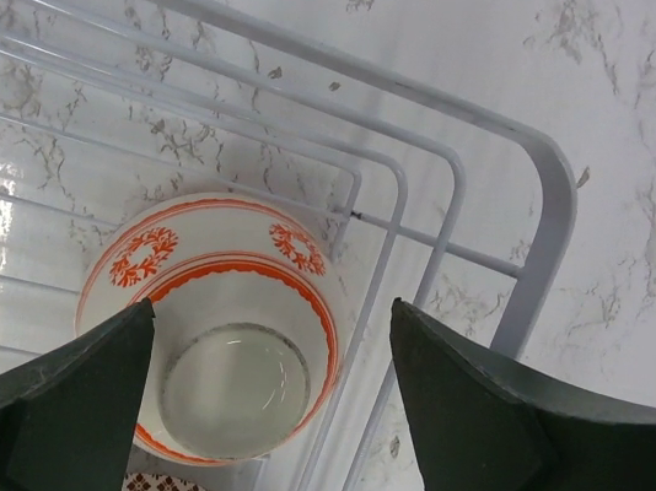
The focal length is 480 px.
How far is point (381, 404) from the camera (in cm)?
25.5
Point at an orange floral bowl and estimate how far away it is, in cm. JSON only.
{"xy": [238, 282], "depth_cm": 14.9}
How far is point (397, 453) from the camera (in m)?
0.264
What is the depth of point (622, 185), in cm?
25.3
